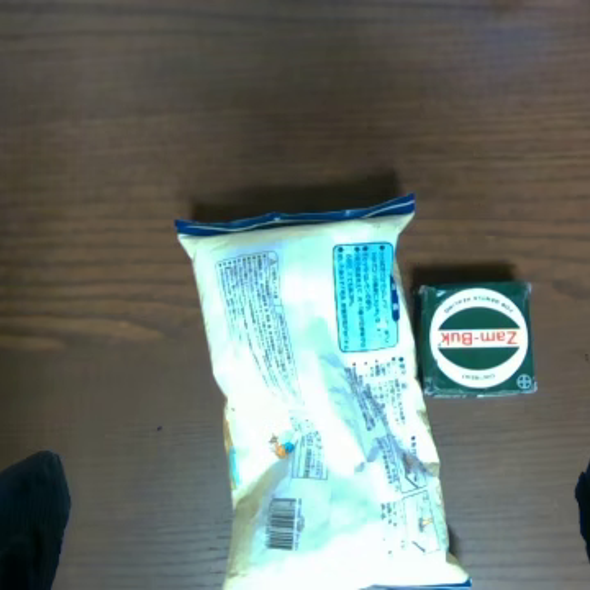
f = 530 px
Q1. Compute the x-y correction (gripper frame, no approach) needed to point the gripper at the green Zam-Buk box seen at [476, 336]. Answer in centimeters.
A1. Shift 8.8 centimeters right and 7.9 centimeters down.

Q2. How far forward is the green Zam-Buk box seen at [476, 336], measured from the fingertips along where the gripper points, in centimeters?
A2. 18.7 centimeters from the fingertips.

